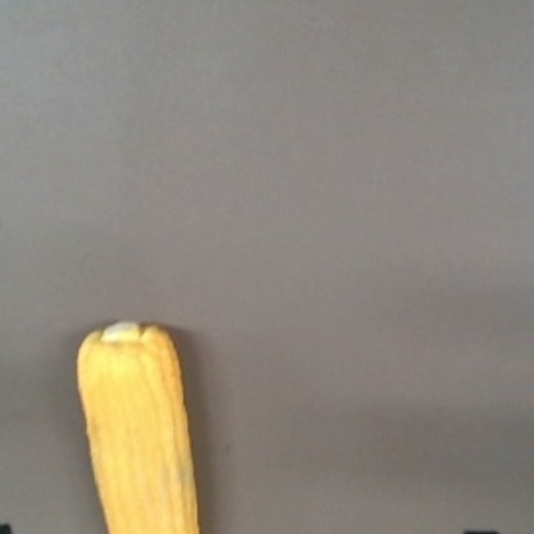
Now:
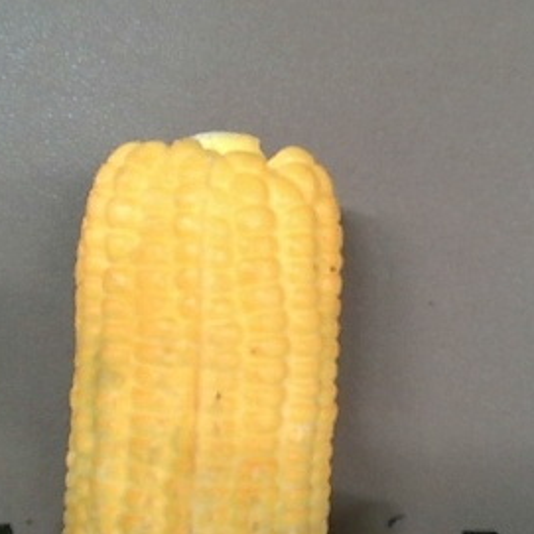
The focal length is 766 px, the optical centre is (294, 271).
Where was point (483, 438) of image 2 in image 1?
[259, 412]
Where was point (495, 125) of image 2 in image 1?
[240, 284]
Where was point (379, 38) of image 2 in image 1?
[183, 256]
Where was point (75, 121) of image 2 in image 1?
[62, 313]
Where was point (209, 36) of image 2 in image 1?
[111, 268]
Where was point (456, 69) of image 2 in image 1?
[219, 264]
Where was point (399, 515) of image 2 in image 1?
[230, 448]
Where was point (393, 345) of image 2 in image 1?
[214, 382]
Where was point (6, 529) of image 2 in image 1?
on the gripper
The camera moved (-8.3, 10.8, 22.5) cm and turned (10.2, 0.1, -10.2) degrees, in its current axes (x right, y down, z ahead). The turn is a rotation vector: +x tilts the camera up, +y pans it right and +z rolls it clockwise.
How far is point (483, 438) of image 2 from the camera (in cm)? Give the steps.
In image 1: (259, 412)
Lens distortion: small
Corrected for the turn = (259, 412) rotated by (-10.2, -0.1, 10.2) degrees = (218, 549)
Disparity in x = 218 - 483 = -265 px
Pixels from centre = 218 - 294 = -76 px
Depth = (focal length * move right - pixels from centre * move ahead) / disparity = (766 * (-8.3) - (-76) * 22.5) / (-265) = (-6357.8 - (-1710)) / (-265) = -4647.8 / (-265) = 17.5 cm
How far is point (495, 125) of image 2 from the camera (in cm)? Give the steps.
In image 1: (240, 284)
Lens distortion: small
Corrected for the turn = (240, 284) rotated by (-10.2, -0.1, 10.2) degrees = (224, 411)
Disparity in y = 411 - 125 = 286 px
Pixels from centre = 411 - 271 = 140 px
Depth = (focal length * move down - pixels from centre * move ahead) / disparity = (766 * 10.8 - 140 * 22.5) / 286 = (8272.8 - 3150) / 286 = 5122.8 / 286 = 17.9 cm
